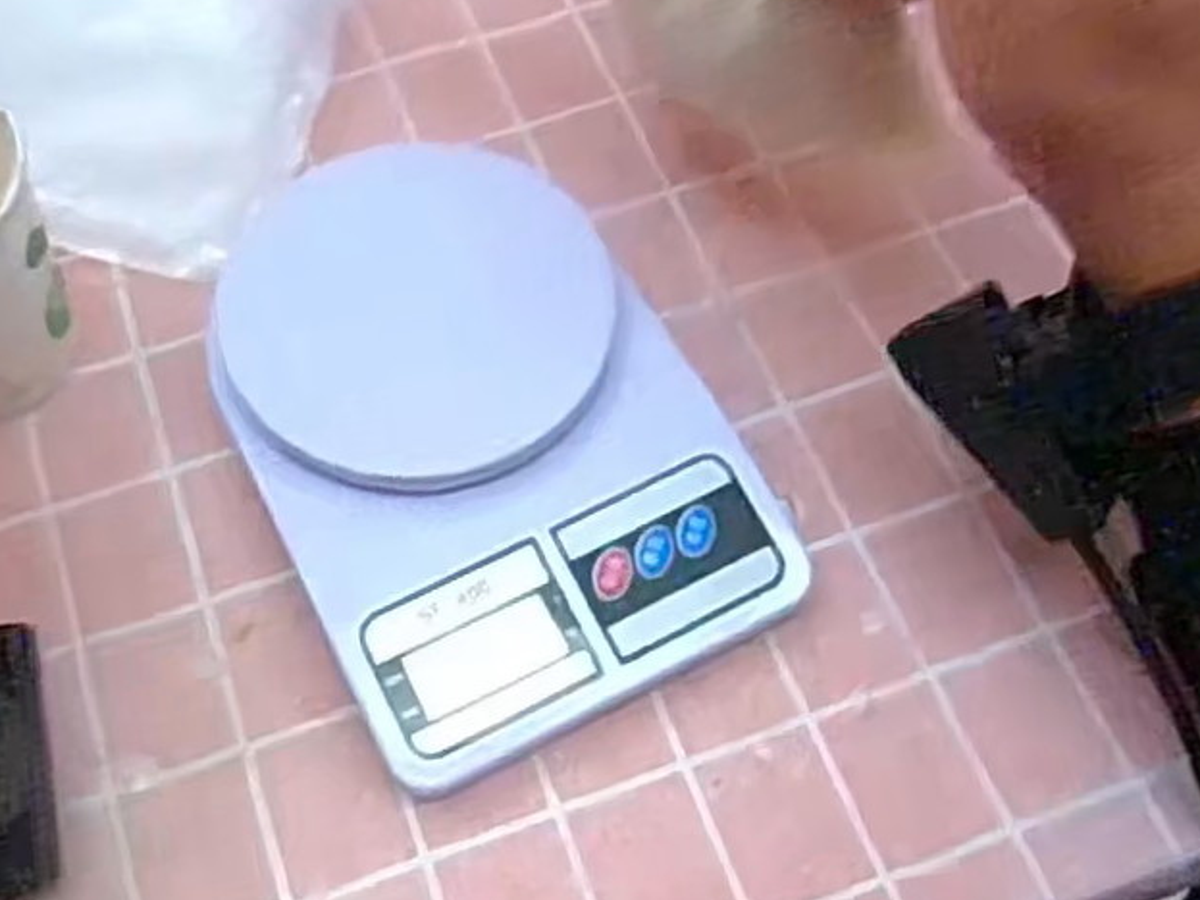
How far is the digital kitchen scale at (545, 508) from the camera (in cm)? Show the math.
Endpoints: (344, 156), (619, 702)
True span ~ 19.0 cm
Span in the image = sqrt((619 - 344)**2 + (702 - 156)**2) = 611 px
Focal length ~ 1240 px
Distance from the camera = focal length * true span / span in the image = 1240 * 19.0 / 611 = 38.6 cm
